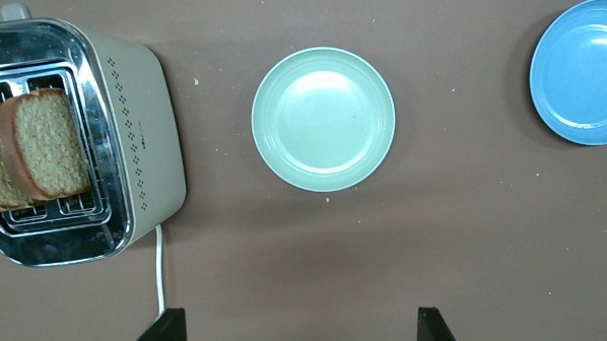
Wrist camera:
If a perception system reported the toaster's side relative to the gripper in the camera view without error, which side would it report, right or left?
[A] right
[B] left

[B] left

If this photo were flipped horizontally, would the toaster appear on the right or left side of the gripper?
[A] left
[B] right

[B] right

